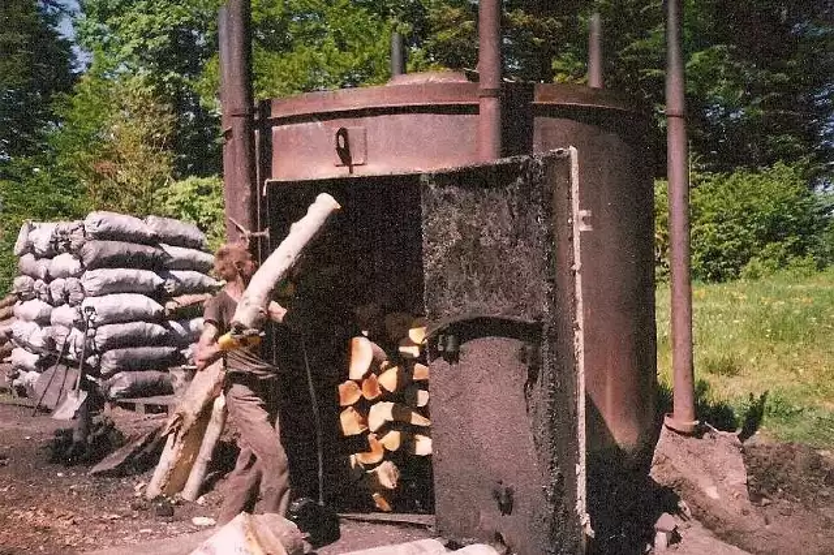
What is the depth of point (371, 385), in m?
5.871
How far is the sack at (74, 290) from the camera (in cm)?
911.7
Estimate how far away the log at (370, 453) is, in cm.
593.8
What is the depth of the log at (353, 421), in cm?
593.0
